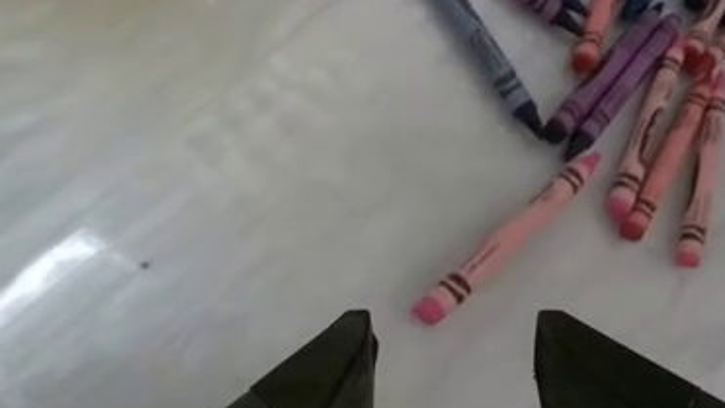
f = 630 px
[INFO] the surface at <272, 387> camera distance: 7.7cm
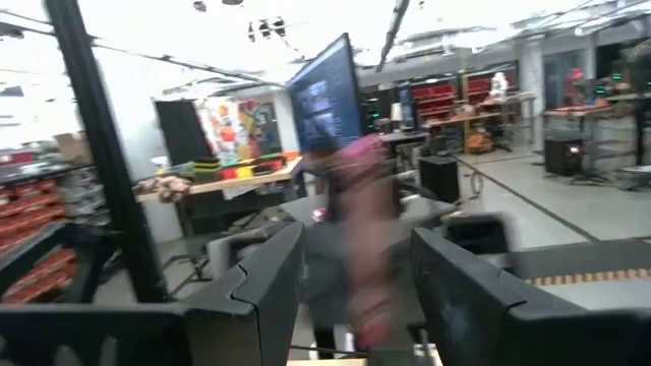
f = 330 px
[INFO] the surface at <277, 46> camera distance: 448.9cm
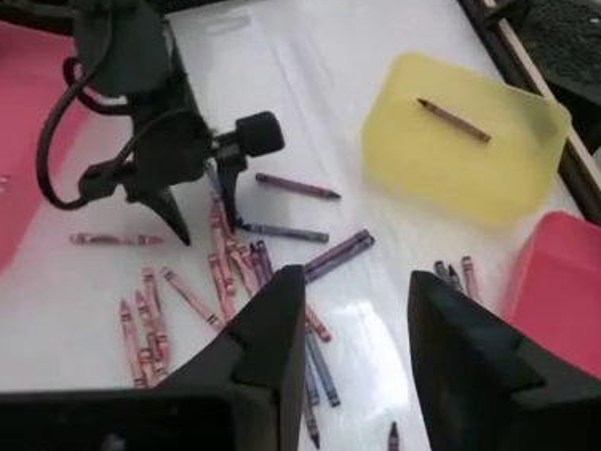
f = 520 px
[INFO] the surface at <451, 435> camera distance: 8.1cm
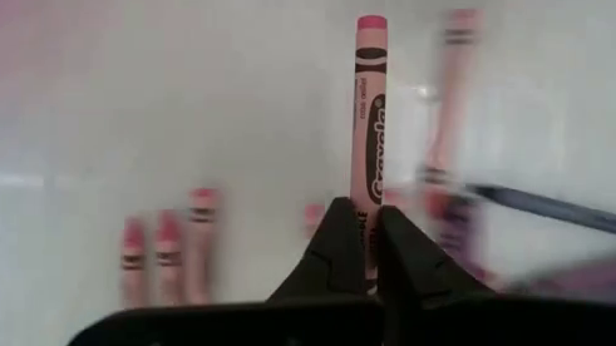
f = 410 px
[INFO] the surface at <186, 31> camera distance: 19.5cm
